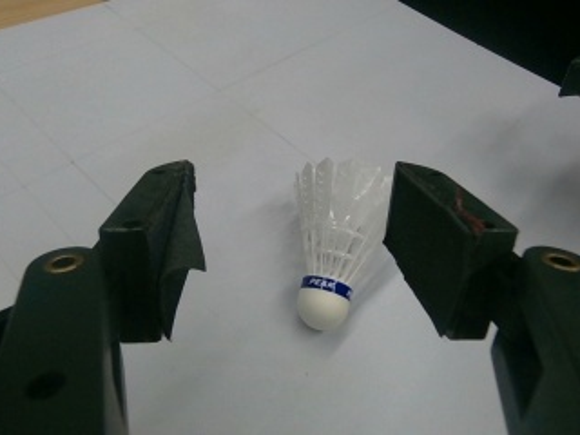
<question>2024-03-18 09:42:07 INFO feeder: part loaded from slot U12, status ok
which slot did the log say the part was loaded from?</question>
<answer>U12</answer>
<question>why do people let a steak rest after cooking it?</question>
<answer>resting helps the meat hold on to its juices when you cut it.</answer>
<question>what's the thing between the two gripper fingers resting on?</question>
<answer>a pale, flat surface</answer>
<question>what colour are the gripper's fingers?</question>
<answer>black or very dark green</answer>
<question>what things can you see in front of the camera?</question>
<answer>a shuttlecock, gripper fingers, a pale surface</answer>
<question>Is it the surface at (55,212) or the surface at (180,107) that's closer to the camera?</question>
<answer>surface at (55,212)</answer>
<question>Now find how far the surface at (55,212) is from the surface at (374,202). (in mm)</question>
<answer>170</answer>
